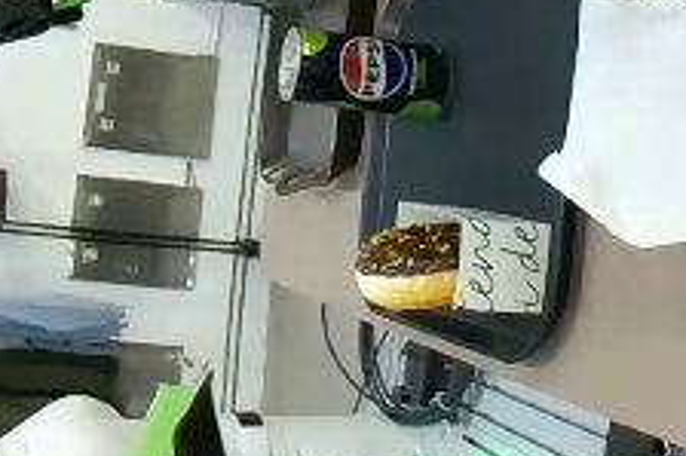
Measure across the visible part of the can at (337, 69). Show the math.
Physical size ≈ 11.8 cm
Edge pixels: (279, 61), (446, 84)
Apparent size = √((446 - 279)² + (84 - 61)²) = 169 px
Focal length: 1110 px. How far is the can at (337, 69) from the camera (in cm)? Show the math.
Distance from the camera = focal length · physical size / apparent size = 1110 · 11.8 / 169 = 77.5 cm
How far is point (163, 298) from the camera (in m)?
3.534
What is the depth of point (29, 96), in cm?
342.4
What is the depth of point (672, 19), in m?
0.483
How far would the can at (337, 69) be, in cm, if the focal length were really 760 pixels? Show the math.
Distance from the camera = focal length · physical size / apparent size = 760 · 11.8 / 169 = 53.1 cm
